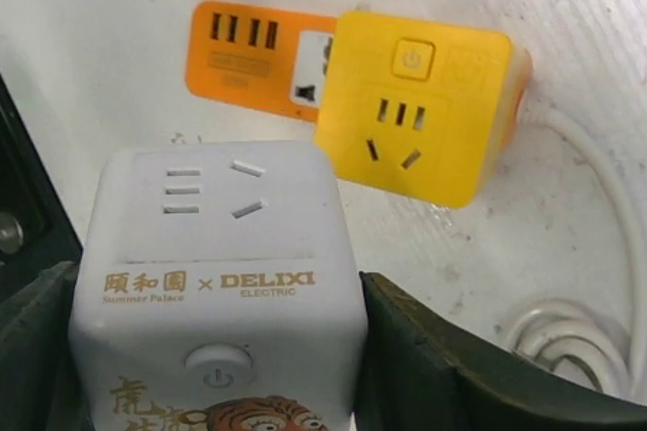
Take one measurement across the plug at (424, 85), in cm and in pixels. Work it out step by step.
True size ≈ 5.8 cm
Edges: (399, 193), (439, 24)
Size in the image = sqrt((439 - 399)^2 + (193 - 24)^2) = 174 px
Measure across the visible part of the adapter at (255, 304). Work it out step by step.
True size ≈ 5.3 cm
Edges: (73, 312), (362, 300)
Size in the image = sqrt((362 - 73)^2 + (312 - 300)^2) = 289 px
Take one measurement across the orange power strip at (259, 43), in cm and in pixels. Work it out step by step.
True size ≈ 4.7 cm
Edges: (247, 106), (266, 9)
Size in the image = sqrt((266 - 247)^2 + (106 - 9)^2) = 99 px
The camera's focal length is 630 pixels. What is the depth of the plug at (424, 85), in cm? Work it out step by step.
Distance from the camera = focal length * true size / size in the image = 630 * 5.8 / 174 = 21.0 cm
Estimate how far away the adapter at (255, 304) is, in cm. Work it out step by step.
Distance from the camera = focal length * true size / size in the image = 630 * 5.3 / 289 = 11.6 cm
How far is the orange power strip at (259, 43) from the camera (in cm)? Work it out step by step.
Distance from the camera = focal length * true size / size in the image = 630 * 4.7 / 99 = 29.9 cm
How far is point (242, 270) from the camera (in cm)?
11.8
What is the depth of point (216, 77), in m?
0.316
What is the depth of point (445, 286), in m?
0.306
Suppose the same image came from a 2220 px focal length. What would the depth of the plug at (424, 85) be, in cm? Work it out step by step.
Distance from the camera = focal length * true size / size in the image = 2220 * 5.8 / 174 = 74.0 cm
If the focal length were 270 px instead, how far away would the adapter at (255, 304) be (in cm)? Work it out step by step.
Distance from the camera = focal length * true size / size in the image = 270 * 5.3 / 289 = 5.0 cm
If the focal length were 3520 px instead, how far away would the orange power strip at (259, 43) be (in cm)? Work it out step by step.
Distance from the camera = focal length * true size / size in the image = 3520 * 4.7 / 99 = 167.1 cm
